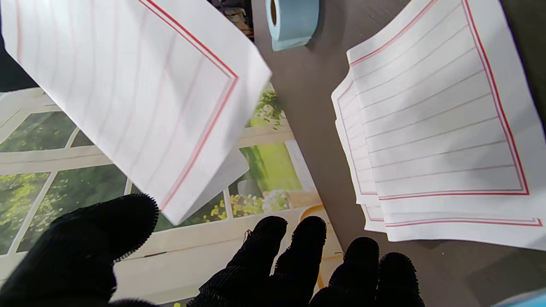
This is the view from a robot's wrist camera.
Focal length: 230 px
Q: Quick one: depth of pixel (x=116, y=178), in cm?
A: about 51.8 cm
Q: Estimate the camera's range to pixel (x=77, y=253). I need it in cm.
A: about 5.3 cm
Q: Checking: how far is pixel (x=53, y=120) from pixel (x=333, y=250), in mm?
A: about 800 mm
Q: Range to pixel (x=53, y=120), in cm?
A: about 63.7 cm
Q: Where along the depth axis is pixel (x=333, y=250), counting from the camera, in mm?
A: about 474 mm
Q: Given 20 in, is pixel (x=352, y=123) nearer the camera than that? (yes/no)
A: yes
